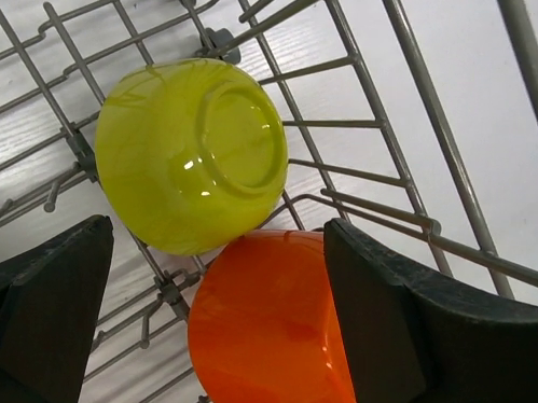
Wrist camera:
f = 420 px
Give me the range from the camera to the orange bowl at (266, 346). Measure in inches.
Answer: 7.8 in
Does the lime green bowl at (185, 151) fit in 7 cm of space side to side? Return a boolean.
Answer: false
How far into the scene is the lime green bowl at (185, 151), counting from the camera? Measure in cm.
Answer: 18.5 cm
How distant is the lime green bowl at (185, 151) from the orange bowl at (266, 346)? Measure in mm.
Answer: 99 mm
